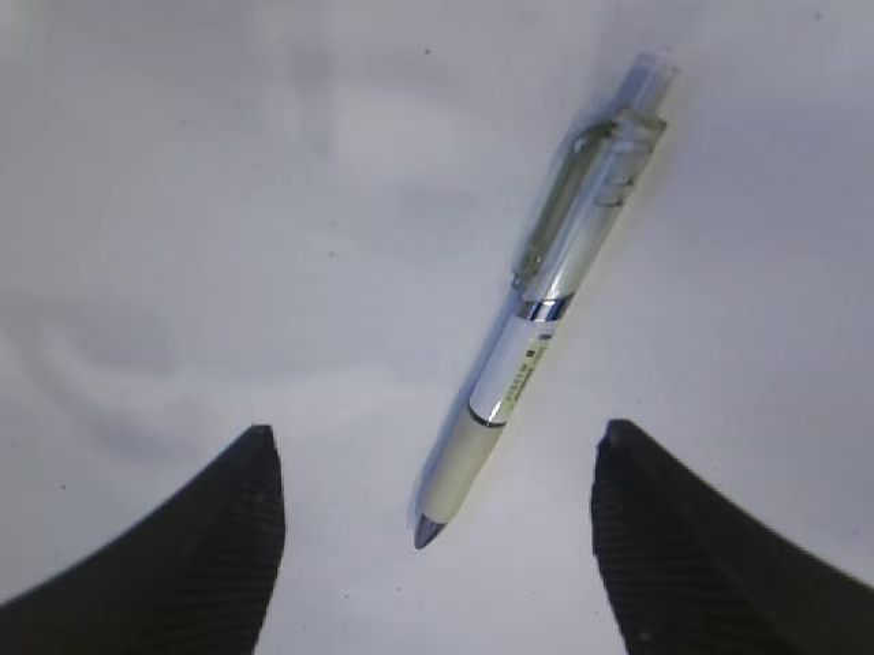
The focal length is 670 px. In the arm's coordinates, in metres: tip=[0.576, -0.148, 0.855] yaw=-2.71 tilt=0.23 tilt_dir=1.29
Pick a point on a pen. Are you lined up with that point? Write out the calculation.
Pen: at (608, 153)
Where the gripper would land: (463, 276)
Gap right in the image ≈ 0.031 m
Gap up in the image ≈ 0.035 m
Image right, in the arm's axes = (cos(yaw), sin(yaw)) = (cos(-2.71), sin(-2.71)) = (-0.908, -0.418)
Image up, in the arm's axes = (-sin(yaw), cos(yaw)) = (0.418, -0.908)
Move = gap right · image right + gap up · image up = 0.031 · (-0.908, -0.418) + 0.035 · (0.418, -0.908) = (-0.014, -0.045) m
Goal = tip + move = (0.576, -0.148) + (-0.014, -0.045) = (0.562, -0.193) m
Length of the move = √((-0.014)² + (-0.045)²) = 0.047 m
Lined up (within 0.02 m)? 0.047 ≥ 0.02, so no
